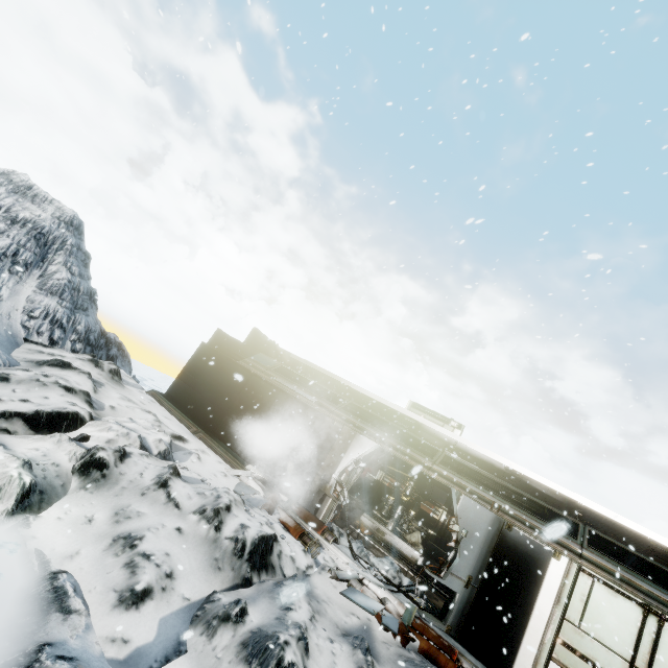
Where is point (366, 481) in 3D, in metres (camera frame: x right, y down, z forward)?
(1.84, 8.28, 18.72)

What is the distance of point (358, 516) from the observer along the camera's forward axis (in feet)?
49.4

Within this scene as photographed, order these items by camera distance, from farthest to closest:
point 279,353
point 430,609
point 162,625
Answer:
point 279,353 > point 430,609 > point 162,625

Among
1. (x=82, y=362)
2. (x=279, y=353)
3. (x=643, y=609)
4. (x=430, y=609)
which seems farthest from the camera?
(x=279, y=353)

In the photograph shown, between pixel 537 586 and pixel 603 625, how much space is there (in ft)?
3.78

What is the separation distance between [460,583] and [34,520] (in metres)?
8.30

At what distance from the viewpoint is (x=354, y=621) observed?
6.28 metres

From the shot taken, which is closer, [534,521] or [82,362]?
[534,521]

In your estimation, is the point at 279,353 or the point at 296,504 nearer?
the point at 296,504

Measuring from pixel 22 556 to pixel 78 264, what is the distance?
42.8ft

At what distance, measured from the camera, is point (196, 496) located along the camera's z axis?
22.5ft

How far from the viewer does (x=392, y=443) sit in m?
10.2

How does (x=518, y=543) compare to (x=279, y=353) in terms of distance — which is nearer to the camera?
(x=518, y=543)

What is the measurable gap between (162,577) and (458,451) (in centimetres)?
910

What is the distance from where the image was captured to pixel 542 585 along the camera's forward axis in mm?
7234

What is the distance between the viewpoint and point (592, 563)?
729 cm

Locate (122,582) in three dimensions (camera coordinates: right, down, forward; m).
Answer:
(-2.99, 3.52, 4.72)

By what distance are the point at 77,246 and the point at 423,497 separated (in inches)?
764

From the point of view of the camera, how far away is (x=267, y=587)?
589 centimetres

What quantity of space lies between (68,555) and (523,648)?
28.5 feet

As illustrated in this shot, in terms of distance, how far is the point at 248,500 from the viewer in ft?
28.3

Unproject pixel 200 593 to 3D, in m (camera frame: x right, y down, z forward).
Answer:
(-2.09, 4.07, 5.24)

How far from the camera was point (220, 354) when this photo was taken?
1414cm
